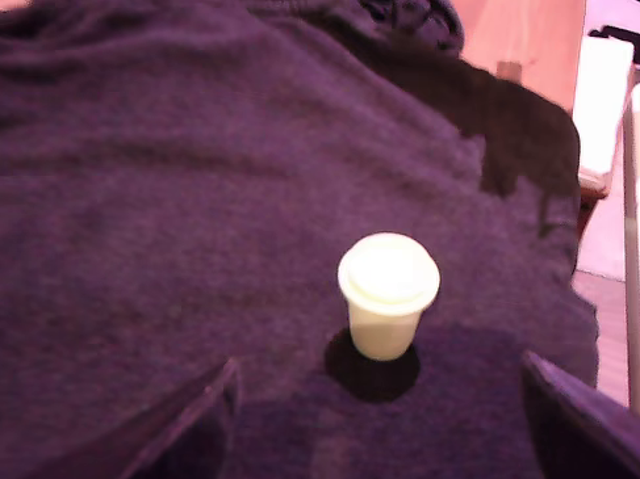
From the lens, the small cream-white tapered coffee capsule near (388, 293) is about 20.4 centimetres away.
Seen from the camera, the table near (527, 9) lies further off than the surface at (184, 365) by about 29.6 centimetres.
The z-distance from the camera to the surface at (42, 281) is 25.5 centimetres.
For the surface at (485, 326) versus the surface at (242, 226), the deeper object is the surface at (242, 226).
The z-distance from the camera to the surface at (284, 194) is 30.2 centimetres.
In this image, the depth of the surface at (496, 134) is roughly 34.7 centimetres.
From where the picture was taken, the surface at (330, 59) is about 36.8 centimetres away.
